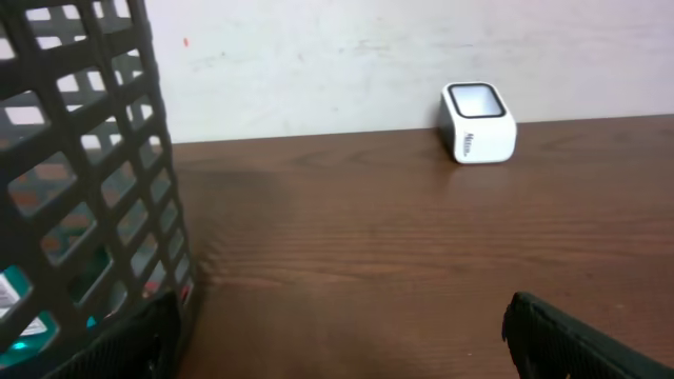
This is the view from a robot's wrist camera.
Q1. farther from camera: the point at column 166, row 360 or the point at column 419, row 152? Answer in a sentence.
A1. It's the point at column 419, row 152.

Q2. Estimate the camera's range to the scanner @ column 479, row 122. Use metres. Tell me briefly.
A2. Estimated at 0.485 m.

Q3. What distance separates the point at column 251, row 307 from the camera (metres)? Tell me briefly.
A3. 0.303 m.

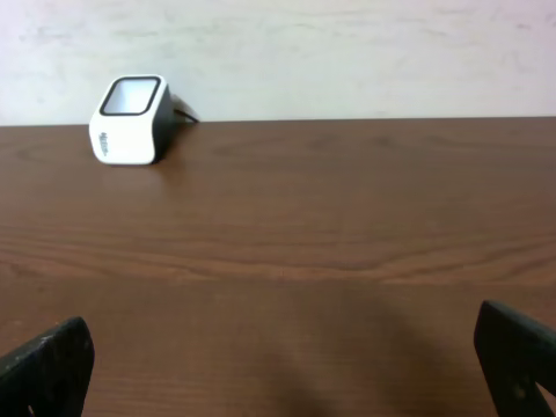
Q4. farther from camera: the point at column 313, row 270 or the scanner @ column 129, row 119? Answer in a sentence.
A4. It's the scanner @ column 129, row 119.

Q5. Estimate the camera's range to the point at column 249, row 352. Use metres. Tell me briefly.
A5. Estimated at 0.268 m.

Q6. What distance separates the point at column 367, row 253 from the camera (metres)? Tell me briefly.
A6. 0.348 m.

